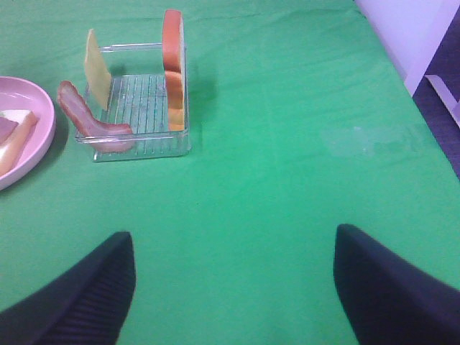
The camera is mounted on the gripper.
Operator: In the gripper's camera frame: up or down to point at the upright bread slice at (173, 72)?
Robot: Up
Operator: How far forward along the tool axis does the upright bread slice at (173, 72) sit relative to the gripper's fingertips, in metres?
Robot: Approx. 0.32 m
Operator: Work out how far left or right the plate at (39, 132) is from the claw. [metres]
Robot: Left: 0.24 m
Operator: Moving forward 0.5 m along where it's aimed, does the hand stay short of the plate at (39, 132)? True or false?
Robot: False
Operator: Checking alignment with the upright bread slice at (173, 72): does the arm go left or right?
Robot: Left
